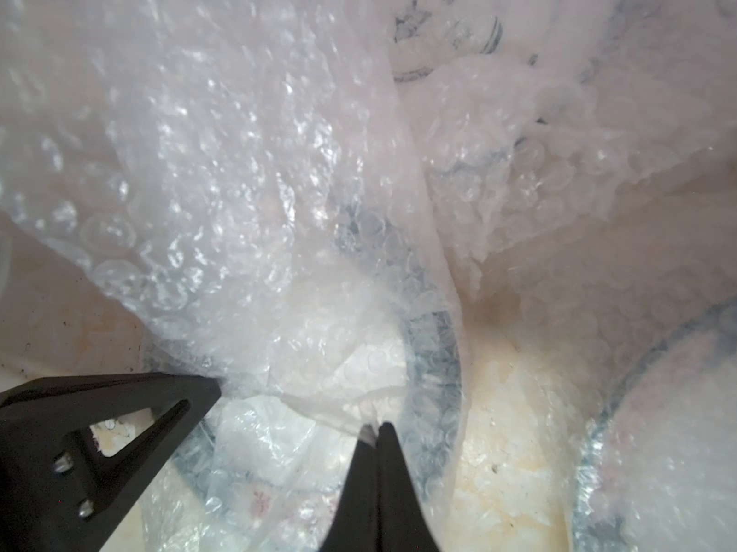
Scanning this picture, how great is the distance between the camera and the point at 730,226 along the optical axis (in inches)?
5.23

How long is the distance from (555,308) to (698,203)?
0.230ft

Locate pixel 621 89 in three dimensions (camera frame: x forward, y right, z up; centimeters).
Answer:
(13.9, 11.4, 7.8)

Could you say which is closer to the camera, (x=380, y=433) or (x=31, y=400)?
(x=380, y=433)

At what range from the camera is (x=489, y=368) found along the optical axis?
15.8 cm

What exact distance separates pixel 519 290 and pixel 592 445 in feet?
0.251

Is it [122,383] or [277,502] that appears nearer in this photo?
[122,383]

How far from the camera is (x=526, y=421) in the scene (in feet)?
0.510

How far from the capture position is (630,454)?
145mm

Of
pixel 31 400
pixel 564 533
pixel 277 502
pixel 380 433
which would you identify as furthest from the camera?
pixel 277 502

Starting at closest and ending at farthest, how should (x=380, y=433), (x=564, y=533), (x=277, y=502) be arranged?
1. (x=380, y=433)
2. (x=564, y=533)
3. (x=277, y=502)

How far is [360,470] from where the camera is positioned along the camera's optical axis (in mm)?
77

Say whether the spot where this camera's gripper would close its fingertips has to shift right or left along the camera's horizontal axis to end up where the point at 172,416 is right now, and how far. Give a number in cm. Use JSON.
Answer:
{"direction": "left", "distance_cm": 10.2}

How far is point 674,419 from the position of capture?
0.141 meters

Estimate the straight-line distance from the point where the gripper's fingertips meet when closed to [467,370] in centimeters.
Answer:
7.9

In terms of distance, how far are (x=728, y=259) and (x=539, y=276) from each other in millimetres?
75

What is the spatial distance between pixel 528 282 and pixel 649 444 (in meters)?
0.087

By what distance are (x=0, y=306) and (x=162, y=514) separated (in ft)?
0.614

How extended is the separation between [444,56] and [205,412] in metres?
0.210

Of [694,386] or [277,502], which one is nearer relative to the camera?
[694,386]

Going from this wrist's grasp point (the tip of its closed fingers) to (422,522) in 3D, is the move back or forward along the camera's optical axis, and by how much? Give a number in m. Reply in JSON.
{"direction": "back", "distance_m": 0.033}

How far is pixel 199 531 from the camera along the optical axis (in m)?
0.188

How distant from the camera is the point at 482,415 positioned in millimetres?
160

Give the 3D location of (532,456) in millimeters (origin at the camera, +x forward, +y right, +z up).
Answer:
(155, 82, -84)

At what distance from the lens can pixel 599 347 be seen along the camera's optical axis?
0.482 ft

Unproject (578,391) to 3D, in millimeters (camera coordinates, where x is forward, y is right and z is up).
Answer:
(150, 101, -52)

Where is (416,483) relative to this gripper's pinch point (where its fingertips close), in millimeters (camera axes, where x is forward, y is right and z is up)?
(67, 25, -51)
